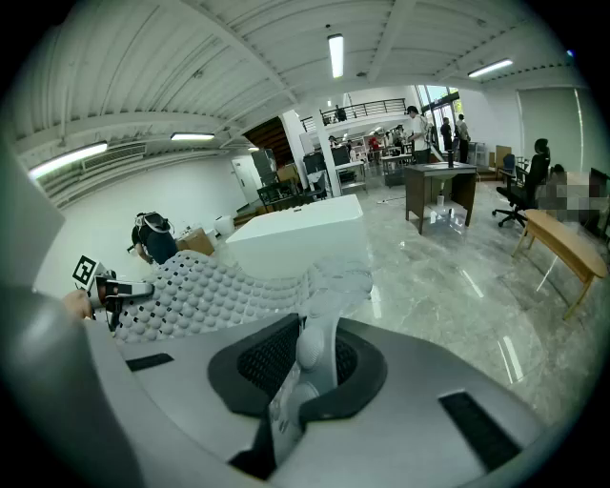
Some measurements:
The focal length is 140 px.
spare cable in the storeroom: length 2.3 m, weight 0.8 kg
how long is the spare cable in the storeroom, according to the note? 2.3 m
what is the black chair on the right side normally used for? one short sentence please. it's used for sitting on, usually at a desk.
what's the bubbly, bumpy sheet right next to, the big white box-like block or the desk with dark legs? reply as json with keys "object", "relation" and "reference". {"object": "bumpy sheet", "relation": "next to", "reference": "big white block"}
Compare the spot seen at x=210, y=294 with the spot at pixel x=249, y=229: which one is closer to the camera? spot seen at x=210, y=294
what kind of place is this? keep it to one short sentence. it's a big indoor workspace with a shiny tiled floor and a white ceiling.
